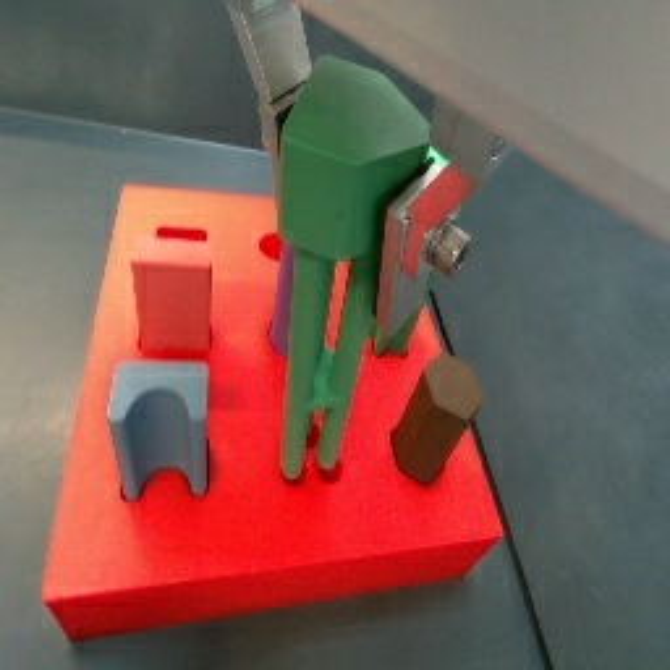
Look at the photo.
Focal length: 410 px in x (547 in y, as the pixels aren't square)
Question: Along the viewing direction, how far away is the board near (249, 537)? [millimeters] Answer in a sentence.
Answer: The camera is separated from the board near (249, 537) by 198 mm.

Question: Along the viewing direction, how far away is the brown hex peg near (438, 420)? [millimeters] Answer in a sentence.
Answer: The camera is separated from the brown hex peg near (438, 420) by 206 mm.

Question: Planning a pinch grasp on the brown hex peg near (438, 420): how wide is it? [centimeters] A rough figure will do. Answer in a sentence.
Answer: The physical width of the brown hex peg near (438, 420) comes out to 3 cm.

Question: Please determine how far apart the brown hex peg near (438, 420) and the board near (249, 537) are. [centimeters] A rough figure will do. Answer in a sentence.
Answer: The straight-line distance between the brown hex peg near (438, 420) and the board near (249, 537) is 10 cm.

